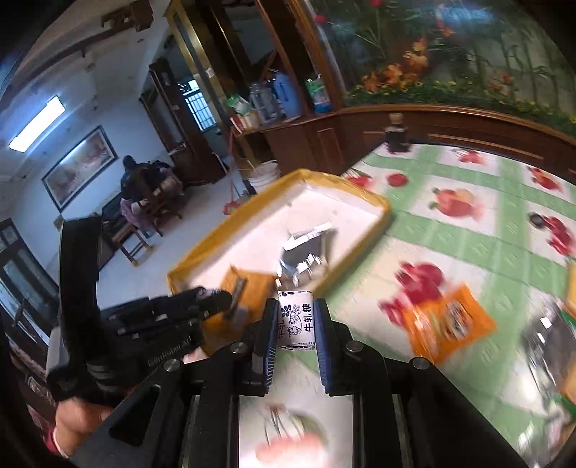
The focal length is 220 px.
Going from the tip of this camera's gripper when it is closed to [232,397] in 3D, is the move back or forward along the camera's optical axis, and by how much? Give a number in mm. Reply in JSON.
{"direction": "back", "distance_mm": 75}

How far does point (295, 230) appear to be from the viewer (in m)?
0.341

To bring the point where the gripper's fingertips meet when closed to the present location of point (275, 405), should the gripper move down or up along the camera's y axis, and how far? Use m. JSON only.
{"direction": "down", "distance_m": 0.114}

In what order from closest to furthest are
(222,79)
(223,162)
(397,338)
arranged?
(397,338), (222,79), (223,162)

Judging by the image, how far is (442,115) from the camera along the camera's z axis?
762 mm

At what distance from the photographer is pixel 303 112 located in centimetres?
135.1

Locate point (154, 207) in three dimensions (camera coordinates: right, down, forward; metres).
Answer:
(-1.935, -0.561, 2.617)

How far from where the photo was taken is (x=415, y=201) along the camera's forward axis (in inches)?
12.25

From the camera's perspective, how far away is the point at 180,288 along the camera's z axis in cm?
31.1

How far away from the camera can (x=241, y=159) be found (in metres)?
2.171

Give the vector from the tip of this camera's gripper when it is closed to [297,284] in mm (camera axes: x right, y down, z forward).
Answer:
(3, 7, 130)

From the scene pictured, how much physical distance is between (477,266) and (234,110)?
2.067 m

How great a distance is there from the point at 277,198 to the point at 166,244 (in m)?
2.581

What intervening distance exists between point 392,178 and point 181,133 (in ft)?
12.208

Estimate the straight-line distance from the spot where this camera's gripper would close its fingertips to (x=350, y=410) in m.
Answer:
0.115

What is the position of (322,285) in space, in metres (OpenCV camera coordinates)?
(0.030, 0.040, 0.229)

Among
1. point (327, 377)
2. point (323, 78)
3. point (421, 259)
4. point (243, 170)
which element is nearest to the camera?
point (327, 377)

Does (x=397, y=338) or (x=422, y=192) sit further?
(x=422, y=192)

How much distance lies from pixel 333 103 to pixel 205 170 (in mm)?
2883

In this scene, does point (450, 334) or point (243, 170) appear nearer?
point (450, 334)

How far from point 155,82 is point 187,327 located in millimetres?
4012

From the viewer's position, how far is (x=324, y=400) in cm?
16.4

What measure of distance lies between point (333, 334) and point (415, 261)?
0.197 m

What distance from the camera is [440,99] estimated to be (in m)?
0.746

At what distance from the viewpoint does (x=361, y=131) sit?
1.179m

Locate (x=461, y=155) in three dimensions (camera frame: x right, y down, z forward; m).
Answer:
(0.377, -0.208, 0.361)

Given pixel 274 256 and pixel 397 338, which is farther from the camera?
pixel 274 256
